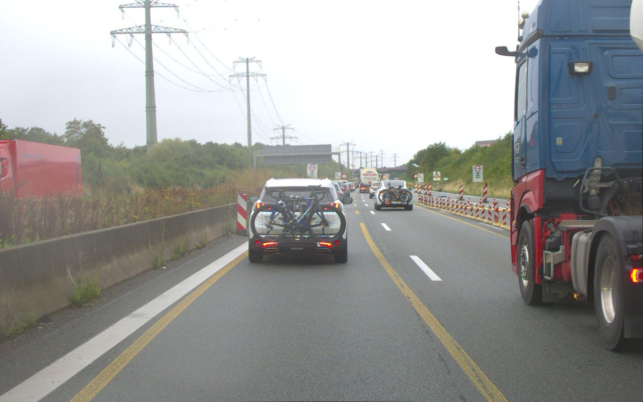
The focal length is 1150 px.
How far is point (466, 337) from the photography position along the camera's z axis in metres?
11.4

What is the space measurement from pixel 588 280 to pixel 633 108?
200 centimetres

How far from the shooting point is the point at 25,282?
11.8 meters

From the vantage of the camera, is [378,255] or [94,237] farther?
[378,255]

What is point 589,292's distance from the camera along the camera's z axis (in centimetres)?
1271

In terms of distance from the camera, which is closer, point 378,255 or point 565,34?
point 565,34

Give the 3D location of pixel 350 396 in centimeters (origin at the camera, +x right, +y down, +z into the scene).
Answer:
(22, 142, 822)

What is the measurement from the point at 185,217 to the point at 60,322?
1127cm

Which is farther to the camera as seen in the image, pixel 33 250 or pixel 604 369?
pixel 33 250

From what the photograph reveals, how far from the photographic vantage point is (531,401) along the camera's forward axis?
8.02 meters

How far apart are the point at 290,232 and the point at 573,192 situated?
7.74m

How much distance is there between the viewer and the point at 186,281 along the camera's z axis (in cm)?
1749

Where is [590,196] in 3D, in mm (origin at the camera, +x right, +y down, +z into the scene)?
(2999, -2, 12690)

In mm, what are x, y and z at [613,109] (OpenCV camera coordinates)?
(3221, -949, 12567)

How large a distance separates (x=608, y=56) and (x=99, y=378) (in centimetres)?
676

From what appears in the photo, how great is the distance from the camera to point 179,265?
801 inches

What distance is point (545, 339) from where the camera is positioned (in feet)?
37.1

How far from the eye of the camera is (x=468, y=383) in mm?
8768

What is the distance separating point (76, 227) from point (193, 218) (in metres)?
9.51

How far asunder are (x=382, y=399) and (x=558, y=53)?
5.84 m

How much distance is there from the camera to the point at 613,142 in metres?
12.6

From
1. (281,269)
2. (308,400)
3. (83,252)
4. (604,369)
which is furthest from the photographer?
(281,269)

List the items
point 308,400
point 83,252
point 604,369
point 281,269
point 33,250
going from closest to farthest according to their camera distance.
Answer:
point 308,400
point 604,369
point 33,250
point 83,252
point 281,269
